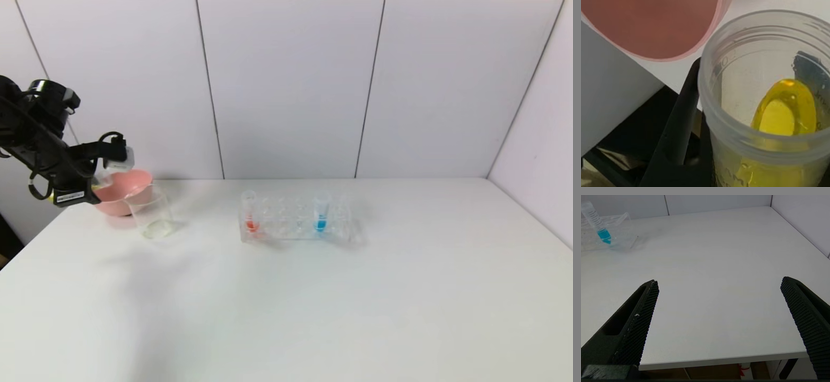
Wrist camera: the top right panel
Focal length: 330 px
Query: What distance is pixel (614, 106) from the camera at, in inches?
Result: Around 26.7 in.
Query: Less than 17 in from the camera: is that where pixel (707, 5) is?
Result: Yes
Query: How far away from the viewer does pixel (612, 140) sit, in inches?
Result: Pixel (612, 140) sits about 30.2 in away.
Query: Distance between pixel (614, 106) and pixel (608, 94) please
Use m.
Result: Looks like 0.056 m.
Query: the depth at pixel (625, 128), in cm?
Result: Looks like 78.4 cm.
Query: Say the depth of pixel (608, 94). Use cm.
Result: It's roughly 62.7 cm from the lens.
